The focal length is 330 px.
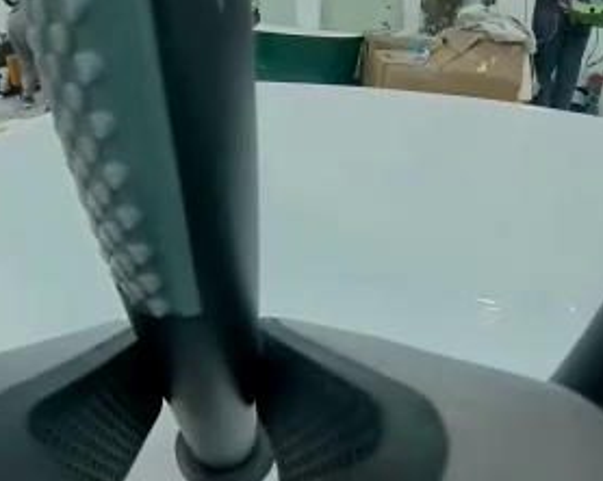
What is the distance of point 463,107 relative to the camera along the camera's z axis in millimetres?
741

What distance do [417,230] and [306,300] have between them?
206 millimetres

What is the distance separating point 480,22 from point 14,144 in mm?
2688

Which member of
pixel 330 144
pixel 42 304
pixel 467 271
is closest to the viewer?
pixel 42 304

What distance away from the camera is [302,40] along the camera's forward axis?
2841 mm

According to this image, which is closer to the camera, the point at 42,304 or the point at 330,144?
the point at 42,304

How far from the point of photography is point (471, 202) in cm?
54.8

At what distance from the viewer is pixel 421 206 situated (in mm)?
537

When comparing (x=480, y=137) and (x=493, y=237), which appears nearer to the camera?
(x=493, y=237)

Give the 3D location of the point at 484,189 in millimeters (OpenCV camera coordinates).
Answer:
(321, -74, 572)

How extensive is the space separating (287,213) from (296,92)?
416mm

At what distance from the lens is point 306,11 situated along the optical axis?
3.479 metres

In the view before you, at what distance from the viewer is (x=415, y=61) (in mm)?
2079

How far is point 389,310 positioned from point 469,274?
127 millimetres

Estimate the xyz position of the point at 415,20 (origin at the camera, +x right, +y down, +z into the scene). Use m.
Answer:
(1.492, -2.447, 3.400)

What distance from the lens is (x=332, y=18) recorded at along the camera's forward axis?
3.572 m

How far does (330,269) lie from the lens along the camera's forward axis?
0.439 meters

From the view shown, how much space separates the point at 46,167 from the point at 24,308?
0.306 m

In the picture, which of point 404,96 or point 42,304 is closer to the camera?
point 42,304

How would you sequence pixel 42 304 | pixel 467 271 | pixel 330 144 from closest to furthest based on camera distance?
pixel 42 304 < pixel 467 271 < pixel 330 144

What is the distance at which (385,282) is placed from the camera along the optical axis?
1.396ft

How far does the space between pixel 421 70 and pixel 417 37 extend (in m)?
1.021

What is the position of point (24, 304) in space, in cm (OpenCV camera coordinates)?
(-28.2, 8.7, 27.9)
